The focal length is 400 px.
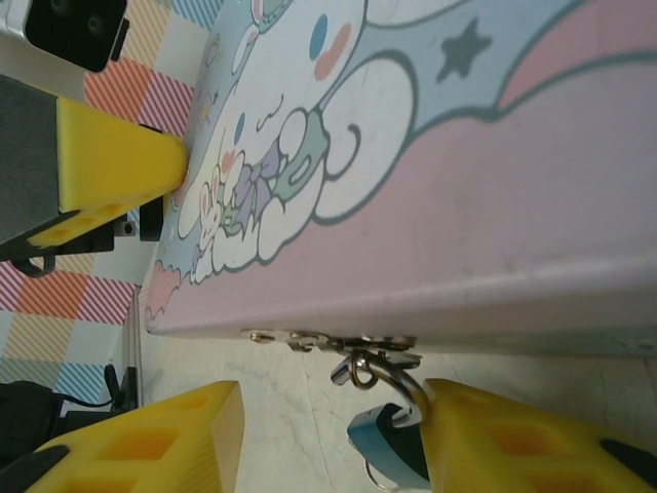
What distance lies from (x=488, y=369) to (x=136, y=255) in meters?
0.69

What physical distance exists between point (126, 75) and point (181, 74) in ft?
0.25

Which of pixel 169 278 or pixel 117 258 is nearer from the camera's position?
pixel 169 278

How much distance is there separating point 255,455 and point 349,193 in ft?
0.64

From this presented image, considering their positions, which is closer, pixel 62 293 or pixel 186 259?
pixel 186 259

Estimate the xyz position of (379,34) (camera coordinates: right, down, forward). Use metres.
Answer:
(0.007, -0.026, 0.049)

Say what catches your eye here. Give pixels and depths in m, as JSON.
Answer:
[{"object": "padlock", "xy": [382, 444], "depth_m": 0.088}, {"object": "tin", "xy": [493, 154], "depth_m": 0.030}, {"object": "clasp", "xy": [308, 339], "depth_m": 0.068}]

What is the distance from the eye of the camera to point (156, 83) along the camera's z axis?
61.0 centimetres

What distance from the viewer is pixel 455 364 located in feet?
0.38

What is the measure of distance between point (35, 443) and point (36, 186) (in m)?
0.37

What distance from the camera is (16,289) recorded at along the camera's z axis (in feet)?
2.06

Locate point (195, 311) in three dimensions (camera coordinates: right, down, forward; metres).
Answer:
(-0.028, 0.014, 0.087)

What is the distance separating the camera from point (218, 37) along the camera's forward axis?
0.480 feet

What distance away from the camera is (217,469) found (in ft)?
0.23

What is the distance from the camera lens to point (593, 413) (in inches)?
3.33

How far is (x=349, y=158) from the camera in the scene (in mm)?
48

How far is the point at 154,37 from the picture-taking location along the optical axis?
0.59m

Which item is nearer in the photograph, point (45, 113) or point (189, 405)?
point (189, 405)
